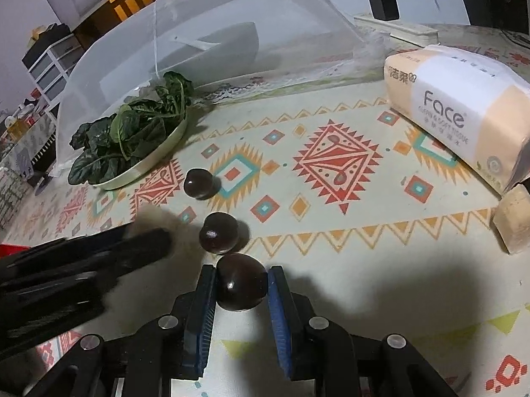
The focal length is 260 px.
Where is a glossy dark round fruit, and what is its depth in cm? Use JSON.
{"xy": [242, 280], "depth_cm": 11.5}
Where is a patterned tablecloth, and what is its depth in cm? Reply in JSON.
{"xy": [369, 252], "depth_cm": 13.5}
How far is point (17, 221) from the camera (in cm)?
47.2
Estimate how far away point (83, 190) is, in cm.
35.9
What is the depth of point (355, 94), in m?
0.24
